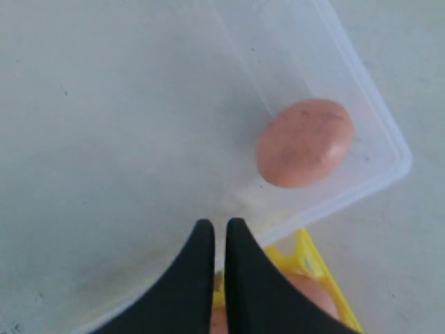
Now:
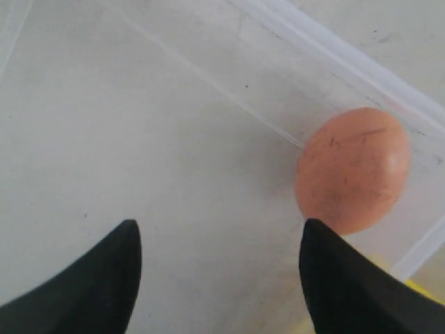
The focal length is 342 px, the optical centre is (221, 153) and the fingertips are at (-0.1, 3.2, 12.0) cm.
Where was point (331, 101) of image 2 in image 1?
[307, 89]
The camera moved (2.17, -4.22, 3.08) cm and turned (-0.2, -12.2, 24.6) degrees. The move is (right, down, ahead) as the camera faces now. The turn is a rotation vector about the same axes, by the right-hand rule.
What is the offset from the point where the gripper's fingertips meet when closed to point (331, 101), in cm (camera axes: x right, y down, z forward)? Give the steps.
Match in image 1: (307, 89)
Lens distortion: small
Corrected for the turn = (307, 89) rotated by (0.2, 12.2, -24.6) degrees = (349, 35)
Shift in y = 35 − 101 = -66 px
Pixels from centre = 35 − 153 = -118 px
Depth = (focal length × move down − pixels from centre × move ahead) / shift = (342 × (-4.22) − (-118) × 3.08) / (-66) = (-1443.24 − (-363.44)) / (-66) = -1079.8 / (-66) = 16.4 cm
Right of the camera = (x − centre x) × depth / focal length = (331 − 221) × 16.4 / 342 = 5.3 cm
Down from the camera = (y − centre y) × depth / focal length = (101 − 153) × 16.4 / 342 = -2.5 cm
Offset = (right, down, depth) − fingertips = (5.3, -2.5, 16.4) − (-0.1, 3.2, 12.0) = (5.4, -5.7, 4.4) cm
Between the fingers? no
